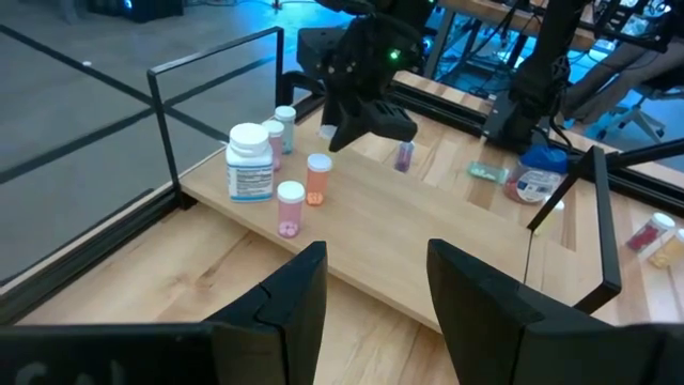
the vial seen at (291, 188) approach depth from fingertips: 0.224 m
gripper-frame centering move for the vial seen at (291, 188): 0.064 m left / 0.054 m down
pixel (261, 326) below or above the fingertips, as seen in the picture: below
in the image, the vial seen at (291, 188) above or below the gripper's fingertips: above
